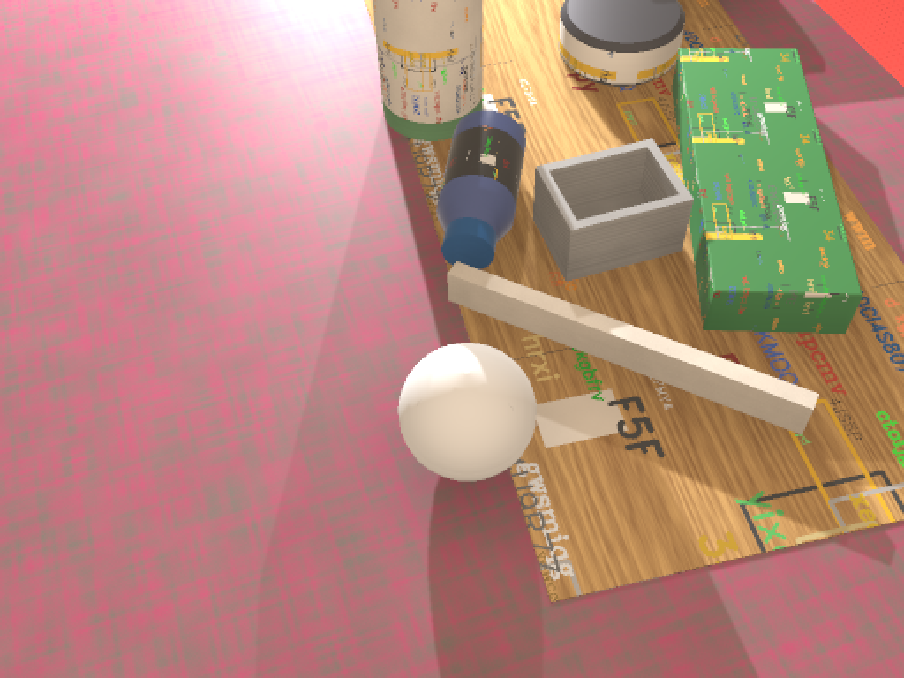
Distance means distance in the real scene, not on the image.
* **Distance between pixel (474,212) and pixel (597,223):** 69 mm
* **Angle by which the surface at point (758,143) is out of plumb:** 90°
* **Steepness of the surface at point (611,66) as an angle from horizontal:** 90°
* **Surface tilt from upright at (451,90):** 0°
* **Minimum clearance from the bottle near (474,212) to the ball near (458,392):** 80 mm
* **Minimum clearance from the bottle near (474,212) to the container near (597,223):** 9 mm
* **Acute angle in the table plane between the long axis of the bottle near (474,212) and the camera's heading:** 11°
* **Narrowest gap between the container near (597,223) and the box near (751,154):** 6 mm
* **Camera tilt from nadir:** 38°
